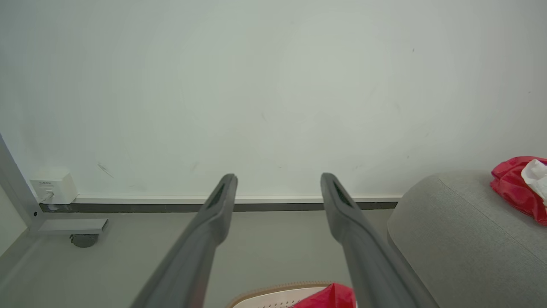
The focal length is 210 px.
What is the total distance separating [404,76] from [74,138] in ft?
3.210

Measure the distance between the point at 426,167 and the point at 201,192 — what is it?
874mm

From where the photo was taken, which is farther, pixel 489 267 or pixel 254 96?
pixel 254 96

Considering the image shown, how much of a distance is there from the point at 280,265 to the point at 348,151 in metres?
0.438

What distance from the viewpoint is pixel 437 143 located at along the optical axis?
76.5 centimetres

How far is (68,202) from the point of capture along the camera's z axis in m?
0.619

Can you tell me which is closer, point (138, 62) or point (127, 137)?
point (138, 62)

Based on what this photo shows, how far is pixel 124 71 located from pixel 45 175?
40.9 centimetres

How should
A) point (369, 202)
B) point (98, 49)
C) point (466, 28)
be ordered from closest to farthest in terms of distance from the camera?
1. point (98, 49)
2. point (466, 28)
3. point (369, 202)

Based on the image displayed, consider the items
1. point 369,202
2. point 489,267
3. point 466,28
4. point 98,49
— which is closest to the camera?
point 489,267

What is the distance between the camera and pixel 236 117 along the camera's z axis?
0.609m

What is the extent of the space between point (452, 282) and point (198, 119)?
28.95 inches

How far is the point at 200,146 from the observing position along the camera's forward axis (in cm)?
64.0

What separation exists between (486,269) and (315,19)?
651mm

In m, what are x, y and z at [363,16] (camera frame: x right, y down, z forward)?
(0.229, -0.374, 0.520)

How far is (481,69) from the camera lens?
24.83 inches

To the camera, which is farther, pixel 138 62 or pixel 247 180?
pixel 247 180

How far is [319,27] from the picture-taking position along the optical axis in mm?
519

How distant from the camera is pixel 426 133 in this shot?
0.735 meters

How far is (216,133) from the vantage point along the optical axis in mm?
626

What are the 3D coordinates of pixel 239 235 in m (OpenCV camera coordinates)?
(-0.115, 0.244, 0.706)

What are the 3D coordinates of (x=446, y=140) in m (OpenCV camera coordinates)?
(0.650, -0.087, 0.762)

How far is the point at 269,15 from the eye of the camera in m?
0.492
